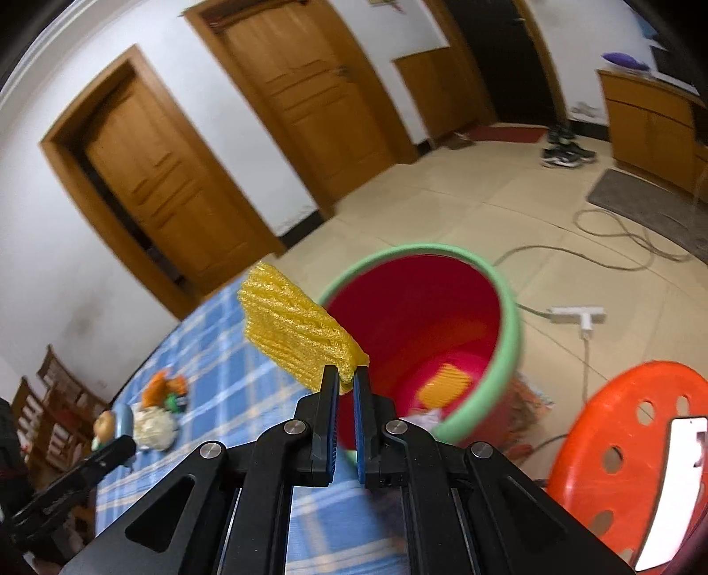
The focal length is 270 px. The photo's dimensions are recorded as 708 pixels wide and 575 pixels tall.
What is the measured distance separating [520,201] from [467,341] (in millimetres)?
1112

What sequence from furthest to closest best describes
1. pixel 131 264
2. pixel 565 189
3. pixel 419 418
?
1. pixel 131 264
2. pixel 565 189
3. pixel 419 418

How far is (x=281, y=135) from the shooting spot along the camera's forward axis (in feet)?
5.08

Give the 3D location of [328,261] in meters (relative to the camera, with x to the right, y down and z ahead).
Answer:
(-0.110, -0.235, 1.547)

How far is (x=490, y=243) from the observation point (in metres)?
1.00

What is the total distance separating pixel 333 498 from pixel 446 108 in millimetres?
2675

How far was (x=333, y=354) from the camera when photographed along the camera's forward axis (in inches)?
4.86

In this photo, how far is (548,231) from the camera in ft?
2.86

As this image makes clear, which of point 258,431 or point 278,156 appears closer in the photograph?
point 258,431

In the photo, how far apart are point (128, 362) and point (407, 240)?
2.31 m

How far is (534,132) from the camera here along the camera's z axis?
152.0 cm

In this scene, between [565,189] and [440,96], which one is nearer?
[565,189]

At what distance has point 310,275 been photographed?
1.54 m

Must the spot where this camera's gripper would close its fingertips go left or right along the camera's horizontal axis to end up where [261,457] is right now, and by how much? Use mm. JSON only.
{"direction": "left", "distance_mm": 24}

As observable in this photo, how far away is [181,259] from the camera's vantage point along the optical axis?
6.497 feet

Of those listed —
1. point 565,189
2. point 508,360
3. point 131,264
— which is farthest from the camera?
point 131,264

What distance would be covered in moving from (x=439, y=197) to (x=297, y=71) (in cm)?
146.4

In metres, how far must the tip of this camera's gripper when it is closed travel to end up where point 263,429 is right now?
0.14

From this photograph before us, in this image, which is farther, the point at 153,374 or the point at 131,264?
the point at 131,264

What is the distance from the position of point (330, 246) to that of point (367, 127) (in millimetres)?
1184

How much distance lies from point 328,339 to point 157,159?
2.20m

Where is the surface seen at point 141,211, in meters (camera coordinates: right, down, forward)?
(-1.663, -0.735, 1.650)

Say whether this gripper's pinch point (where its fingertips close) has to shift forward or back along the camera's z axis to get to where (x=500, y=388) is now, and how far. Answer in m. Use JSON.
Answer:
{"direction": "forward", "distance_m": 0.026}

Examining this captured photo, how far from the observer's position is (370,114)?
1.90 metres

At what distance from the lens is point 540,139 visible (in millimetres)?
1395

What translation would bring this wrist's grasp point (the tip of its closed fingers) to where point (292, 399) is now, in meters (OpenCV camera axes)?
(-0.050, 0.049, 0.097)

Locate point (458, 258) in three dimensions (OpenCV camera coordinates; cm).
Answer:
(11.6, -4.6, 26.9)
